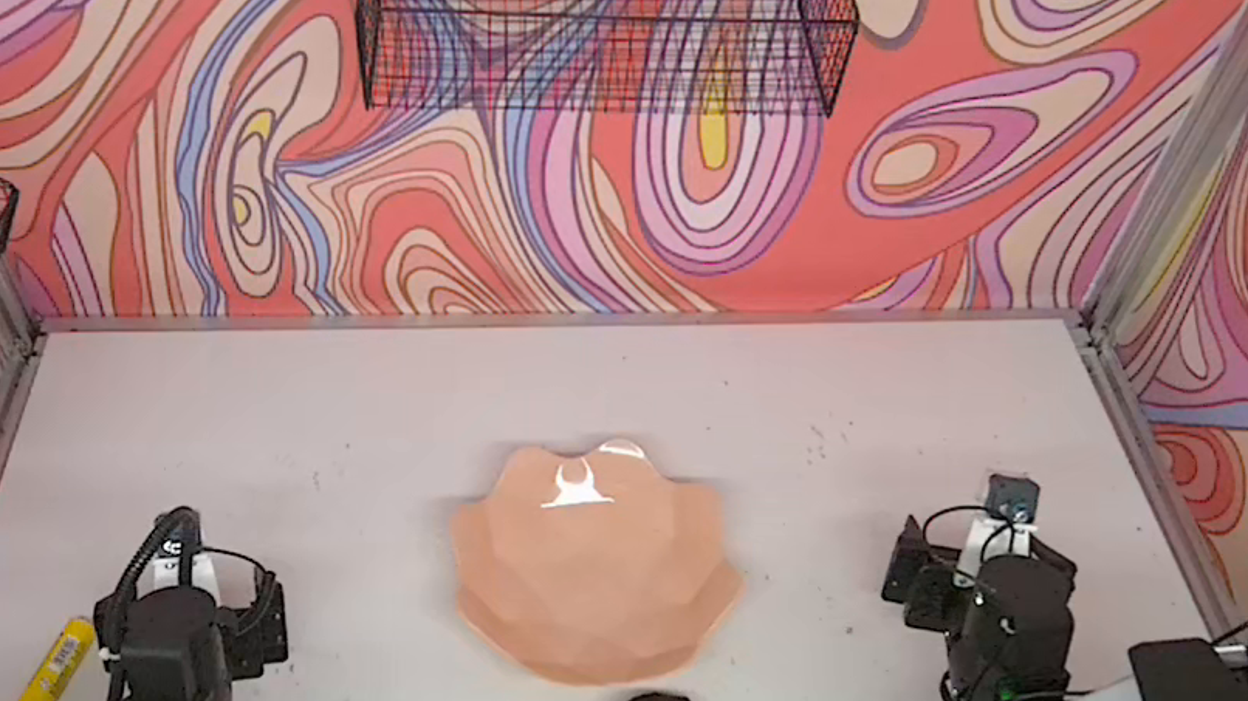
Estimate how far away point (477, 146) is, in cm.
112.5
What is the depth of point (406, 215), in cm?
117.8
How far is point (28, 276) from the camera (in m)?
1.22
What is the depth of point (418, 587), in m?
1.03
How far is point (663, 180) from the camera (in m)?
1.15
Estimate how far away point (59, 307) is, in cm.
126.1
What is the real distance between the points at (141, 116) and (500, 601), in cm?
57.0
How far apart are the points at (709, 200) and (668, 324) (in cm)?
15.8
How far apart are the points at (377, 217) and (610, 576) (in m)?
0.45
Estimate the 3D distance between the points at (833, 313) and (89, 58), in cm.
81.5
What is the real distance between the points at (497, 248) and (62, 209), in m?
0.45
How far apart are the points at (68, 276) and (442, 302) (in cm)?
40.2
